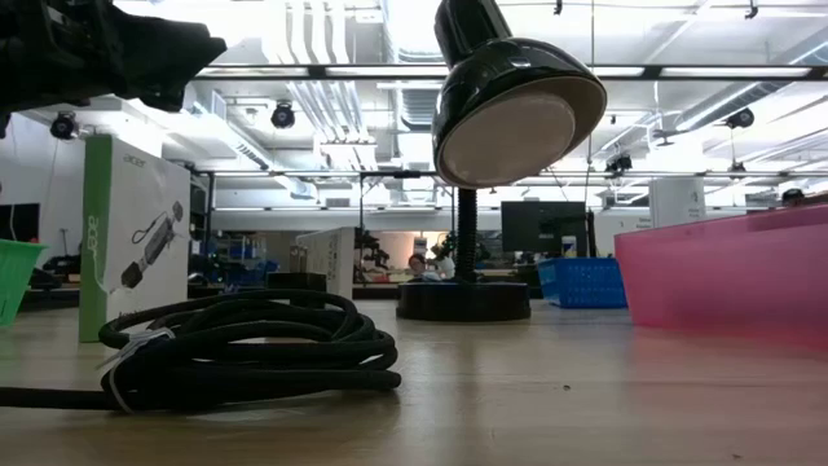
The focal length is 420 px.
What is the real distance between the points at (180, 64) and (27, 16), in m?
0.12
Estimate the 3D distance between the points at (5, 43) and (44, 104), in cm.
5.0
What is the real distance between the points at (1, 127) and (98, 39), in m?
0.15
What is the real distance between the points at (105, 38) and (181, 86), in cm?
8.1
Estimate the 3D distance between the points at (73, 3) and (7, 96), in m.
0.10
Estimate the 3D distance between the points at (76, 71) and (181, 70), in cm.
9.2
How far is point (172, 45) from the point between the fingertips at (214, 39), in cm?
3.7
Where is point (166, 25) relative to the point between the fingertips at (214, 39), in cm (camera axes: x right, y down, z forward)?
-2.6, 0.1, -2.6
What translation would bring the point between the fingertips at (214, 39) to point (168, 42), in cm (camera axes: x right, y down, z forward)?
-2.5, 1.4, -2.5
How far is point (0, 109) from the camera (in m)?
0.36
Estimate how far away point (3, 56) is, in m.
0.34
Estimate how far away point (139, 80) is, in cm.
39.0
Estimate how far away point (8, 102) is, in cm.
35.8
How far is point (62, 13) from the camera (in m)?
0.34
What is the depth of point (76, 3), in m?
0.35
